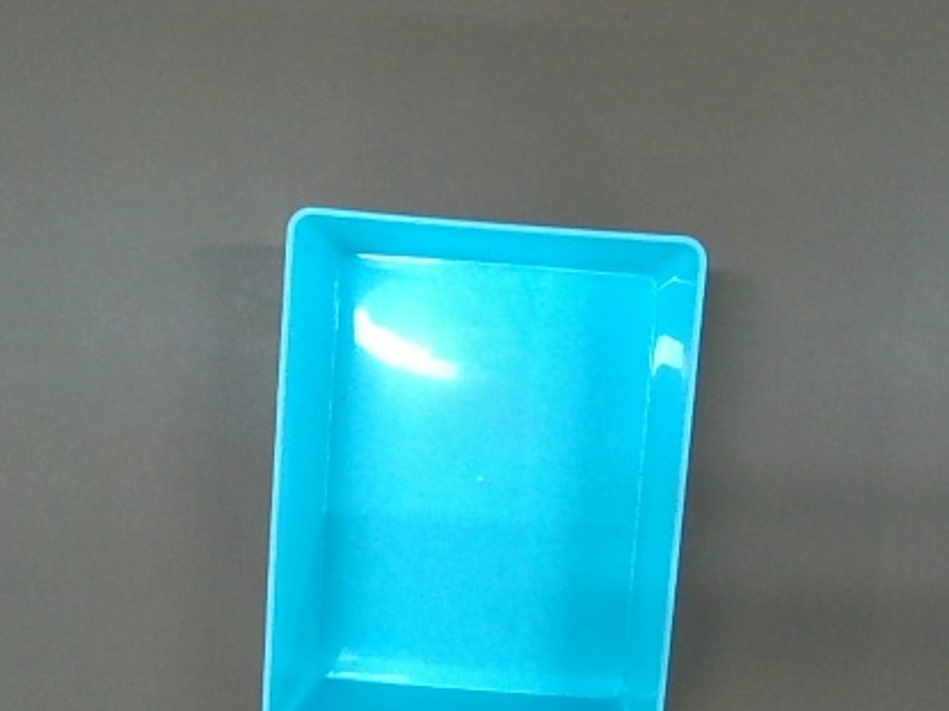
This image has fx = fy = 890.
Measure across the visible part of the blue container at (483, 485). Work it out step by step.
Physical span ≈ 24.7 cm
Edge pixels: (272, 476), (685, 508)
Span in the image = √((685 - 272)² + (508 - 476)²) = 414 px
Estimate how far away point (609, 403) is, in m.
0.616
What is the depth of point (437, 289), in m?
0.608
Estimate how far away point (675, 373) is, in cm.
55.8
